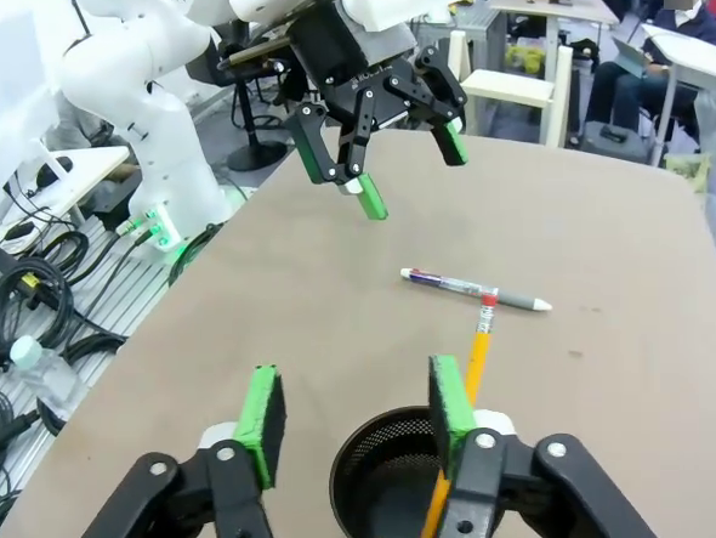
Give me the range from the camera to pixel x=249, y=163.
240.0 centimetres or so.

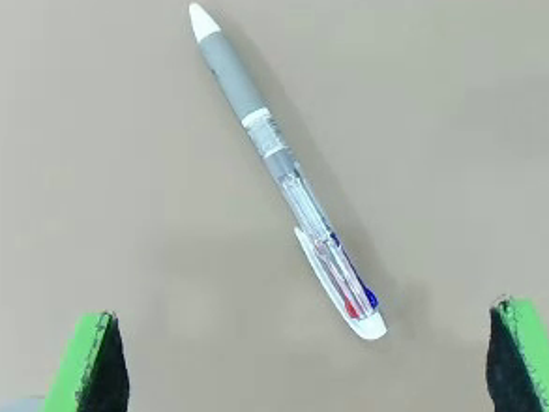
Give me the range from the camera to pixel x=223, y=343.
25.3 centimetres or so.

